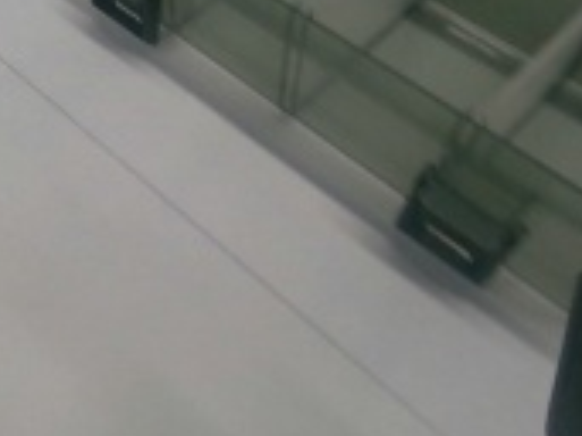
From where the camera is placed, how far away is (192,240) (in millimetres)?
202

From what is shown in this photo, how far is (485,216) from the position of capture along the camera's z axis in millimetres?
181

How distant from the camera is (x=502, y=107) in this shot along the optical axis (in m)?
0.182

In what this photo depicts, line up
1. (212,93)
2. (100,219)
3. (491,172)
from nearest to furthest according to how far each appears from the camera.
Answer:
(491,172) → (100,219) → (212,93)

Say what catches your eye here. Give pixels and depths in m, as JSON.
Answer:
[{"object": "box", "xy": [491, 42], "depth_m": 0.244}]

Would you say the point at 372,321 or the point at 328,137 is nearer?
the point at 372,321

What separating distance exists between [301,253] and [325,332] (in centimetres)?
2.3

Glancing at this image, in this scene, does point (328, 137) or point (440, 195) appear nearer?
point (440, 195)

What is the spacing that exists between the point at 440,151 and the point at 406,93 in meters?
0.016

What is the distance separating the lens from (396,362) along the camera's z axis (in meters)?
0.191

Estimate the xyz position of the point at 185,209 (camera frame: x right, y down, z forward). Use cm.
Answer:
(-3.0, -0.2, 20.6)

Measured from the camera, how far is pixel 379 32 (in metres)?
0.236

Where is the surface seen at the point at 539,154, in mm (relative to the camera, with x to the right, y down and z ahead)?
(66, -17, 225)

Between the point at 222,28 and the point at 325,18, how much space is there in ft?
0.100

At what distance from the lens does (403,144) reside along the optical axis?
0.633ft

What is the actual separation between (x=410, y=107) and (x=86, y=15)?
0.380 feet

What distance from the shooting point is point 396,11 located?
0.237m

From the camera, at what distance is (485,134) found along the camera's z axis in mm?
173
